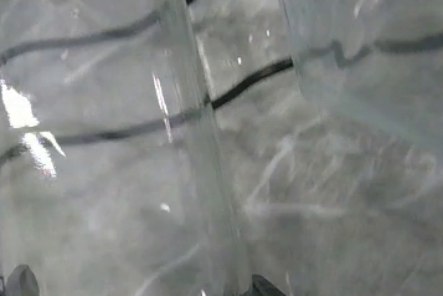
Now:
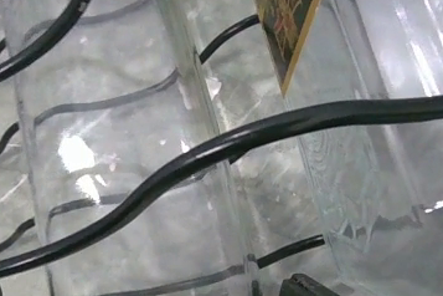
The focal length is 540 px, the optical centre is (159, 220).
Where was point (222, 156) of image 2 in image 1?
moved
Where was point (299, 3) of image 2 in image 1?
out of view
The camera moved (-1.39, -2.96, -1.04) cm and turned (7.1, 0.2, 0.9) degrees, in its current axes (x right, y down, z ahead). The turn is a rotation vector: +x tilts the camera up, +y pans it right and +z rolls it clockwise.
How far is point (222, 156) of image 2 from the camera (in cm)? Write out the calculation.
Same point in image 1: it moved, so can't triangulate
Depth ≈ 7.3 cm
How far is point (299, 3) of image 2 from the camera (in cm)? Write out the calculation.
Same point in image 1: out of view, so can't triangulate
Depth ≈ 12.8 cm
